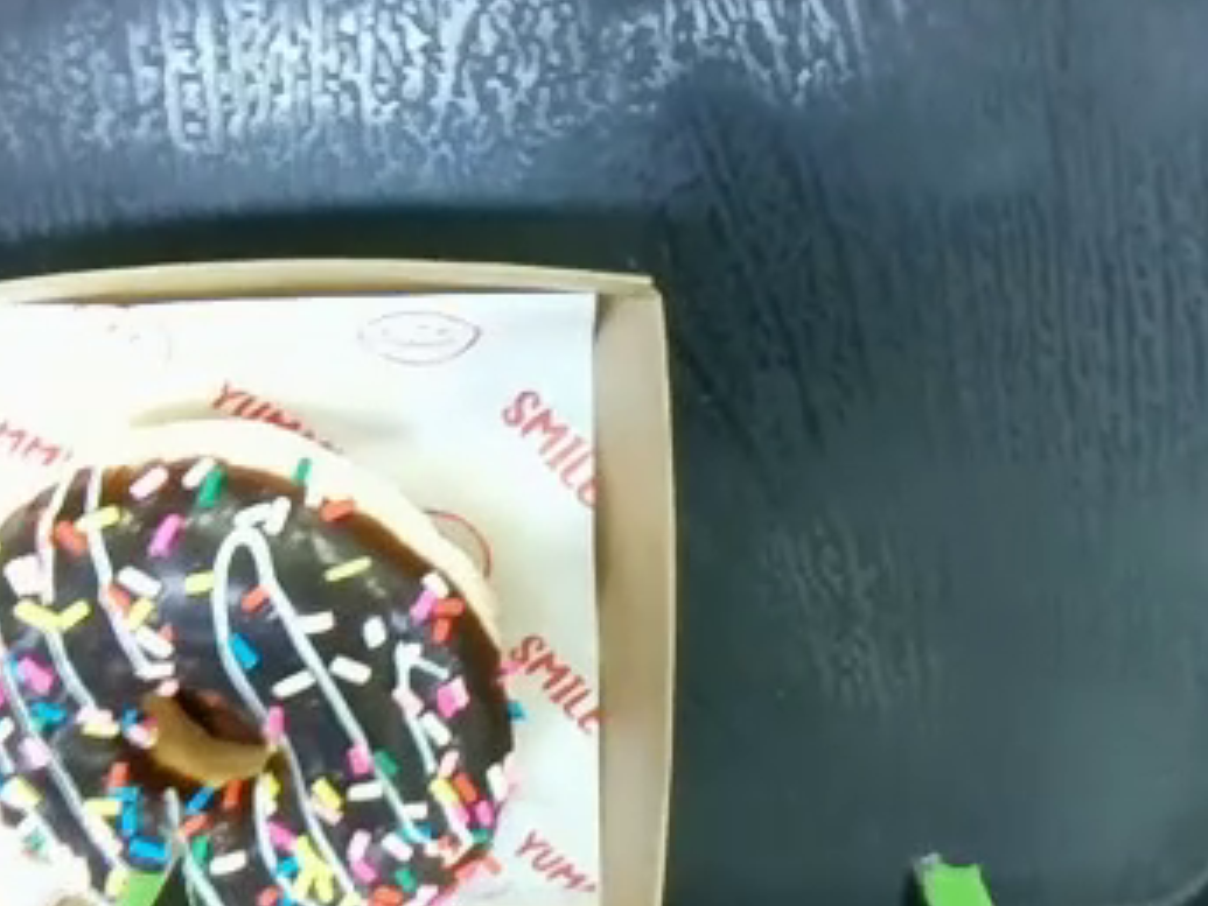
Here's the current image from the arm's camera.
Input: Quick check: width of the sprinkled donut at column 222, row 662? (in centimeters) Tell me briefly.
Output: Around 8.6 centimetres across.
